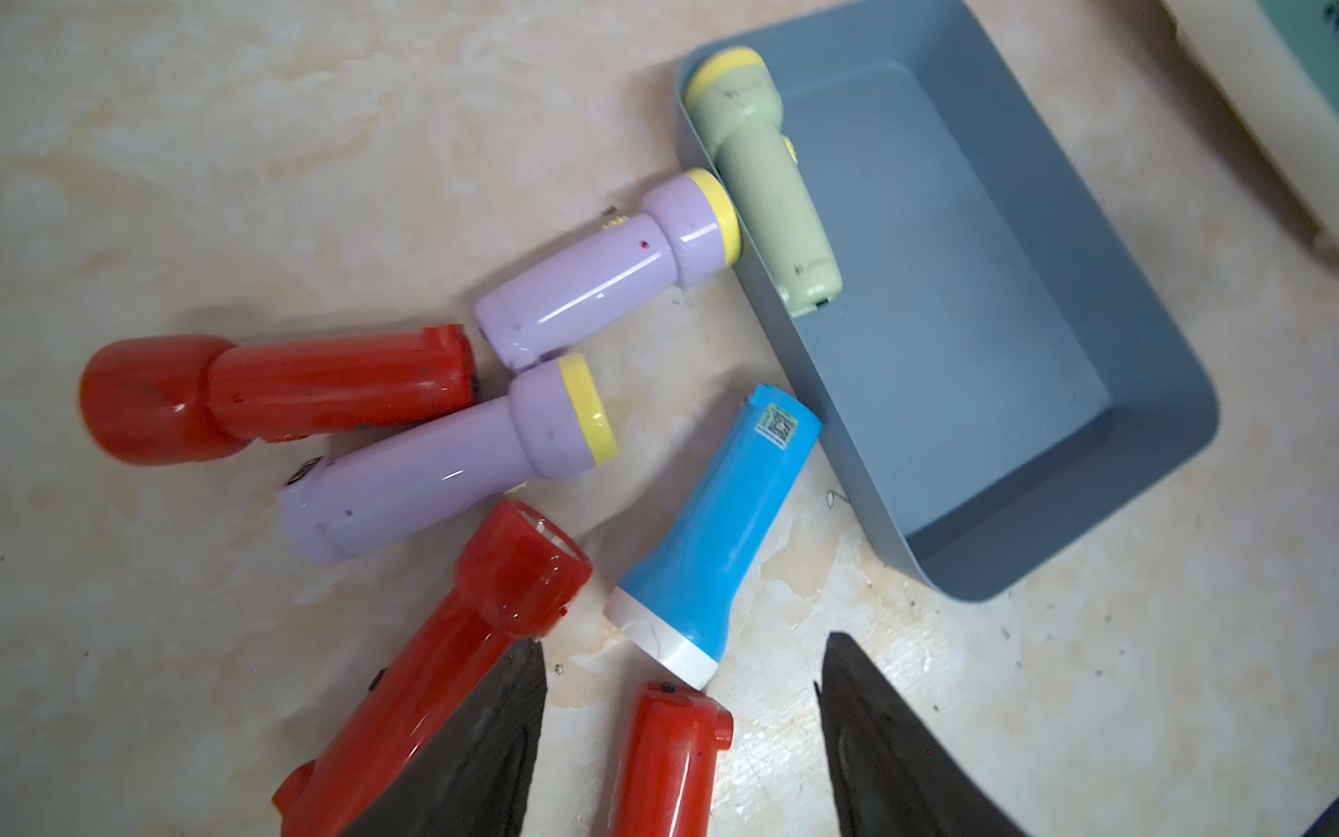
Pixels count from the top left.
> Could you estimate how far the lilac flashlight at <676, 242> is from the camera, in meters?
~0.206 m.
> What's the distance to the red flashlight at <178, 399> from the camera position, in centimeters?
~16.4 cm.
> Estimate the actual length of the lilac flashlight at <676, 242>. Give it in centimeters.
~11.8 cm.
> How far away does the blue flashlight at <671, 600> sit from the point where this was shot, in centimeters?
~16.6 cm.
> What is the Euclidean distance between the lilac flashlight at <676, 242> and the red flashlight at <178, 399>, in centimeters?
~19.1 cm.
